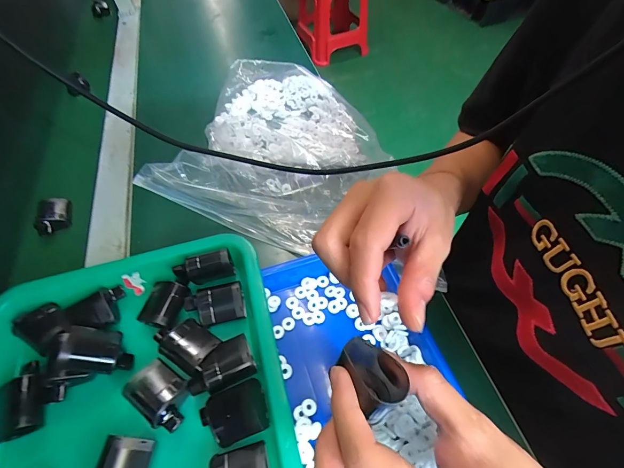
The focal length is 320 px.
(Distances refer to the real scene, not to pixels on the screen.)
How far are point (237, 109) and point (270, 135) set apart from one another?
93 millimetres

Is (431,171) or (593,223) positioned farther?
(431,171)

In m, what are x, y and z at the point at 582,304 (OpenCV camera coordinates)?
(0.186, 0.048, 0.220)

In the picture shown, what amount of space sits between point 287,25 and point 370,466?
34.91 inches

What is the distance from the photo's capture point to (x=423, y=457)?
158 millimetres

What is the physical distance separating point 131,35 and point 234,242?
2.750 ft

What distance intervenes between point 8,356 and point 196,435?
193 millimetres

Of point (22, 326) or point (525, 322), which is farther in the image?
point (22, 326)

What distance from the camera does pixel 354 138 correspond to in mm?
494

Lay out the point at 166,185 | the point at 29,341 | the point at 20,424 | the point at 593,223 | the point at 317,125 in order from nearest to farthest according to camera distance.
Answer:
the point at 593,223 < the point at 20,424 < the point at 29,341 < the point at 166,185 < the point at 317,125

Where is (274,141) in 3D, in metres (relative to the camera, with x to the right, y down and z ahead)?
(-0.060, -0.147, 0.509)

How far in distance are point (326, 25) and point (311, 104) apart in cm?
200.2

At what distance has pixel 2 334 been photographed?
30.0 cm

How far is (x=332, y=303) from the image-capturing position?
0.348 meters

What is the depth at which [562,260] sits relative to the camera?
0.759 ft

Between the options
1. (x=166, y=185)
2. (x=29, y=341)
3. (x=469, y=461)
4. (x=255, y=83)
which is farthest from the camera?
(x=255, y=83)

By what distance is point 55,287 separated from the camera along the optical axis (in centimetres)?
31.8

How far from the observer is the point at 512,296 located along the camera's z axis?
27.5cm

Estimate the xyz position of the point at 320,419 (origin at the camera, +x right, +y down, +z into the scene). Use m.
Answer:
(0.008, 0.165, 0.284)

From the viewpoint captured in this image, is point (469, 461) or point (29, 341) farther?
point (29, 341)

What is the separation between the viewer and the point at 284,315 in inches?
13.56

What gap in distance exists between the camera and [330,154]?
476 mm

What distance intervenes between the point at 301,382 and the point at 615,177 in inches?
11.14
